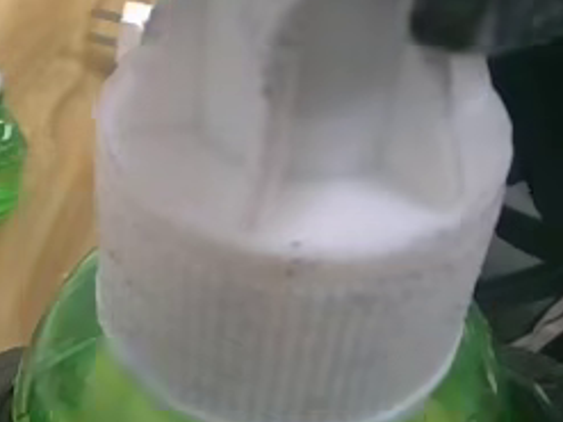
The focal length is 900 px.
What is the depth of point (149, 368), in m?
0.063
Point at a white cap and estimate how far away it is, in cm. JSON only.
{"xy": [302, 165], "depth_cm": 5.3}
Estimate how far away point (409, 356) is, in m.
0.060
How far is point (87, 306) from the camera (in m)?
0.072
